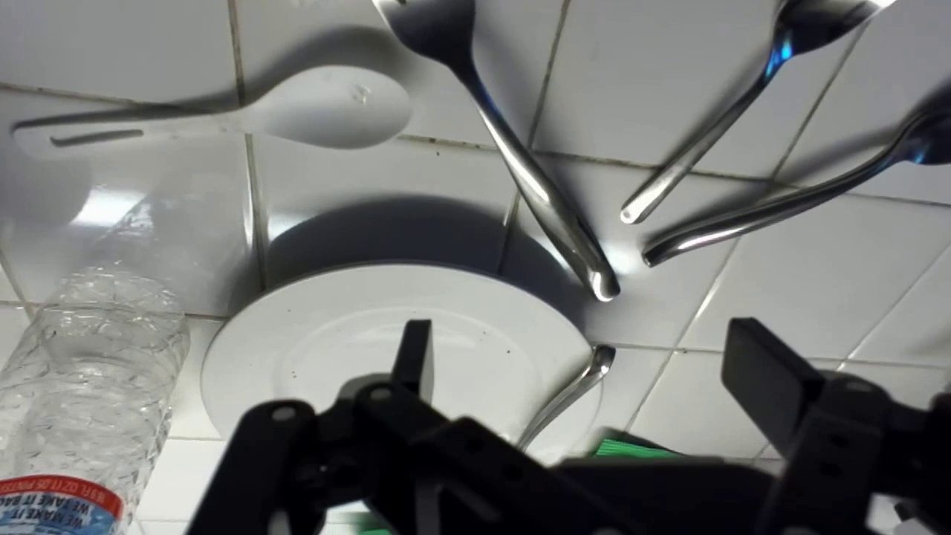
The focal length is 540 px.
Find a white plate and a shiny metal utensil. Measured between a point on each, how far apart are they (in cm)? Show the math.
White plate: at (315, 335), depth ≈ 27.2 cm
Shiny metal utensil: at (431, 23), depth ≈ 17.5 cm
Difference across the image ≈ 13.0 cm
Depth difference = 27.2 - 17.5 = 9.7 cm
Total distance = sqrt(difference across the image^2 + depth difference^2) = sqrt(13.0^2 + 9.7^2) = 16.2 cm
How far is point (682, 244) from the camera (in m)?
0.253
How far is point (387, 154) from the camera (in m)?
0.221
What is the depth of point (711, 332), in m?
0.303
